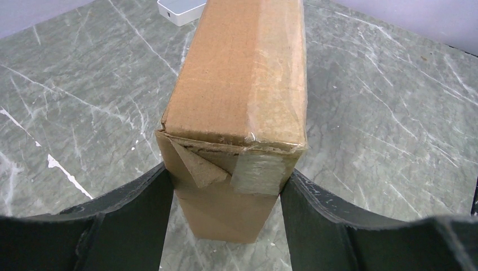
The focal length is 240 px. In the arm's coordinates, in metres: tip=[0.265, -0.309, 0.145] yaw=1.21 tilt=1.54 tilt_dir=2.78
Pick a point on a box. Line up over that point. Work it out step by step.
Box: at (231, 138)
Where the gripper would land: (228, 165)
Offset right in the image ≈ 0.000 m
Offset up in the image ≈ -0.018 m, ignoring height (the point only appears above the landing spot because of the viewpoint)
Image right, in the arm's axes = (cos(yaw), sin(yaw)) = (cos(1.21), sin(1.21)) = (0.353, 0.936)
Image up, in the arm's axes = (-sin(yaw), cos(yaw)) = (-0.936, 0.353)
Move = offset right × image right + offset up × image up = 0.000 × (0.353, 0.936) + (-0.018) × (-0.936, 0.353) = (0.017, -0.006) m
Goal = tip + move = (0.265, -0.309) + (0.017, -0.006) = (0.282, -0.315) m
Distance to move = √(0.017² + (-0.006)²) = 0.018 m
Lined up before the move (within 0.02 m)? 0.018 < 0.02, so yes
